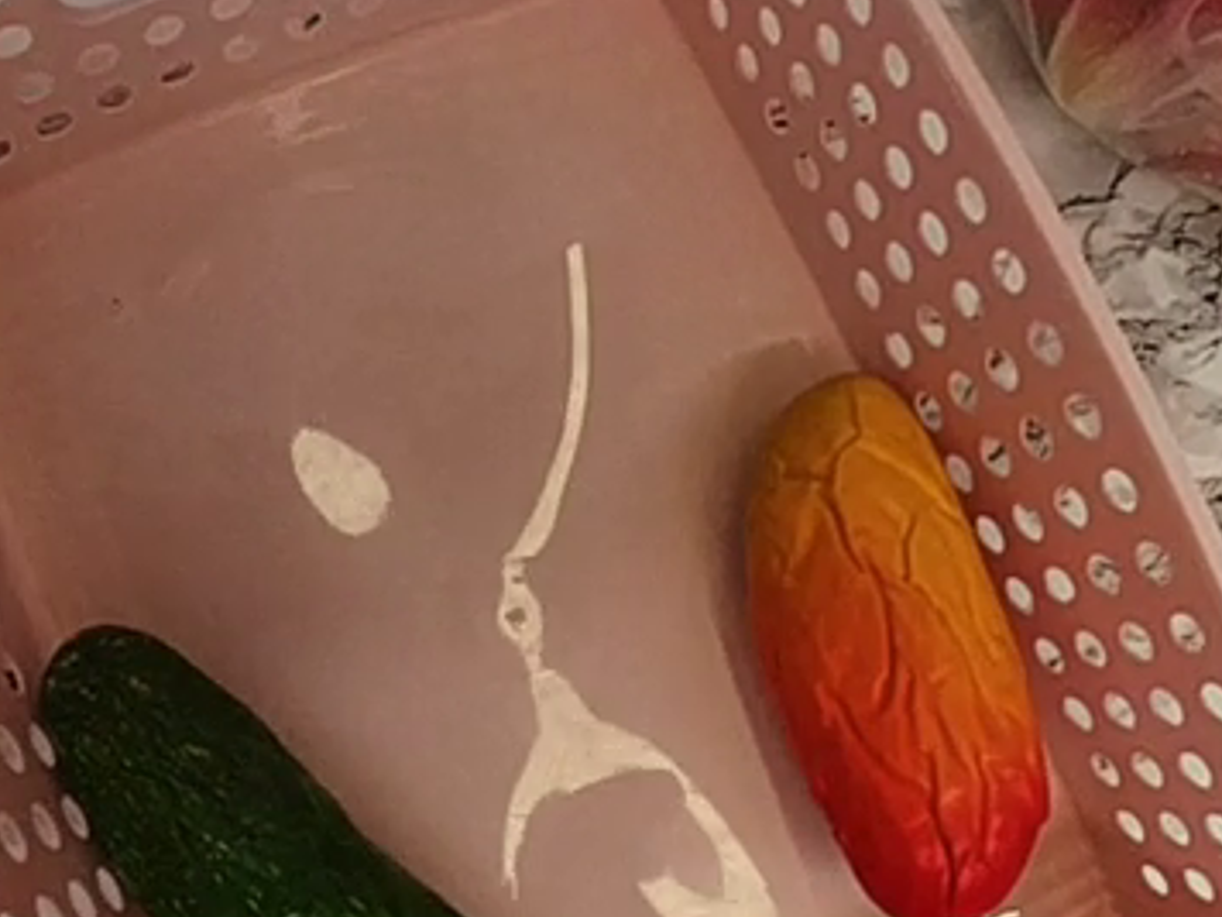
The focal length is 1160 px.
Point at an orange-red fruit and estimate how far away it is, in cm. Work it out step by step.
Location: (880, 623)
Opposite edges: (790, 408), (991, 912)
Size in the image = √((991 - 790)² + (912 - 408)²) = 543 px
True size ≈ 10.9 cm
Distance from the camera = focal length · true size / size in the image = 1160 · 10.9 / 543 = 23.3 cm
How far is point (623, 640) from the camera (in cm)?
24.0
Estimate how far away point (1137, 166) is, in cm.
31.1
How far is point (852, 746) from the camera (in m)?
0.210
